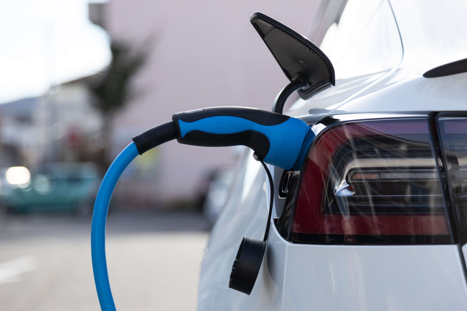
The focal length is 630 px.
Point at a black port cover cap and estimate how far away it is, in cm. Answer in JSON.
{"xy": [247, 265], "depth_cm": 89.4}
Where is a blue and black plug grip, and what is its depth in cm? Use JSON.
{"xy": [244, 131], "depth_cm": 91.8}
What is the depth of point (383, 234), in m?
0.799
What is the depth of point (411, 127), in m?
0.808
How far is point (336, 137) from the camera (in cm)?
83.2
